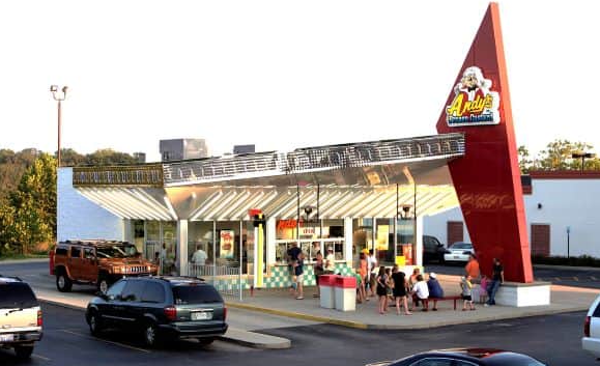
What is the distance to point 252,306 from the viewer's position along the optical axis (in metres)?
27.9

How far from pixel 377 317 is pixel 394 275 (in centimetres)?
142

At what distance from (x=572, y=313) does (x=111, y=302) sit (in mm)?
15049

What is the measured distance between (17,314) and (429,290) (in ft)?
46.4

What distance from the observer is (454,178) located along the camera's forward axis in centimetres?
3102

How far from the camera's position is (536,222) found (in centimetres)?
5520

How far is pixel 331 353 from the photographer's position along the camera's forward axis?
1993 centimetres

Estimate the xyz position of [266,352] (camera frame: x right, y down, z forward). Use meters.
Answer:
(-0.75, 3.83, 20.06)

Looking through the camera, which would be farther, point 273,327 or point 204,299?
point 273,327

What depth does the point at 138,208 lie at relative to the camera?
33.4 meters

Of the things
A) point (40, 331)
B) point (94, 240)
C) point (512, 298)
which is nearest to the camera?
point (40, 331)

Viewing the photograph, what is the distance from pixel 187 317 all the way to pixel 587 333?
334 inches

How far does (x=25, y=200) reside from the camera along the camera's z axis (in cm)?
6524

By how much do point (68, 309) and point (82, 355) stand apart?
29.6 ft

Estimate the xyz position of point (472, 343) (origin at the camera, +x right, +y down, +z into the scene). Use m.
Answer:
(4.16, 3.89, 21.41)

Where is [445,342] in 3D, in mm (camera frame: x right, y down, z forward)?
(3553, 3908, 21661)

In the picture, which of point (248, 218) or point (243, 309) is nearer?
point (243, 309)

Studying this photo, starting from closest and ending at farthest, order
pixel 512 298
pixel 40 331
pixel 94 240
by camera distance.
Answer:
pixel 40 331 → pixel 512 298 → pixel 94 240

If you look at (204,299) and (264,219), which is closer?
(204,299)

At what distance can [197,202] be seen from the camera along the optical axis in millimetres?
31177

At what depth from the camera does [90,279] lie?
3074cm

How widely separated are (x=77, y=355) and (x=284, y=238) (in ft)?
53.8

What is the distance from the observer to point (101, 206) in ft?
121
